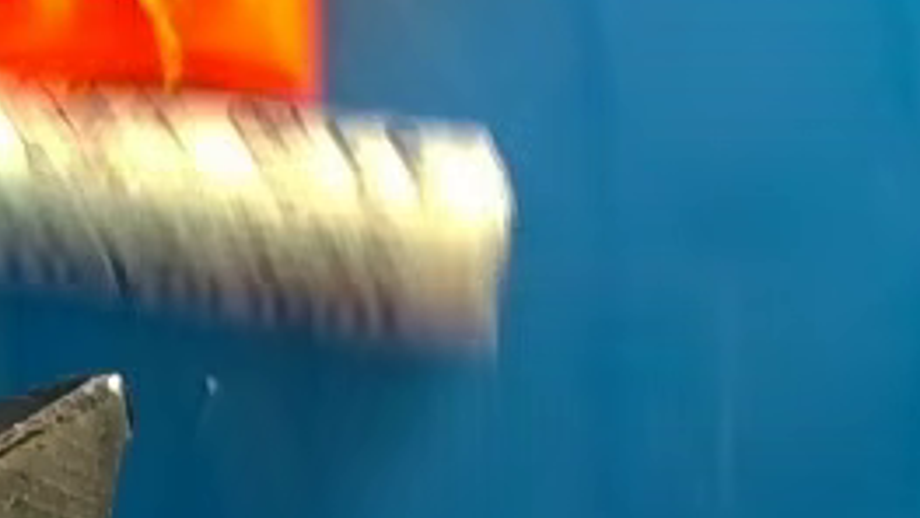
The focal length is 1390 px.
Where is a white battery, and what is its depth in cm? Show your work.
Position in the image: (204, 201)
Opposite edges: (183, 304), (210, 96)
Span in the image = sqrt((210 - 183)^2 + (304 - 96)^2) = 210 px
Physical span ≈ 1.7 cm
Depth = focal length * physical span / span in the image = 1390 * 1.7 / 210 = 11.3 cm
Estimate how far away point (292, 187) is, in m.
0.11
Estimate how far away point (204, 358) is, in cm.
11.3
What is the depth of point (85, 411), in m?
0.09
